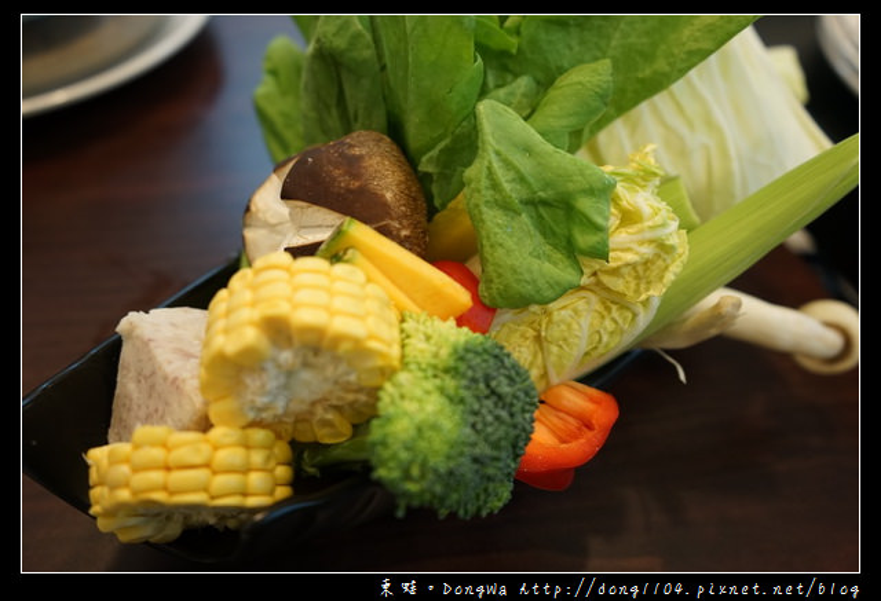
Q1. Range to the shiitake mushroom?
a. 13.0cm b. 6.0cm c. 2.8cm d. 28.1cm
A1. d

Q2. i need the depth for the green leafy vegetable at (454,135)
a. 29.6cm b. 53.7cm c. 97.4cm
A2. a

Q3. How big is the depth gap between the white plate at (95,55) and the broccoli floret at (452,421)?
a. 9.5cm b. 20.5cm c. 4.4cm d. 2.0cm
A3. b

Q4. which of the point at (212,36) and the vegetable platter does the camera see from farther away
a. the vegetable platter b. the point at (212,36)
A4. b

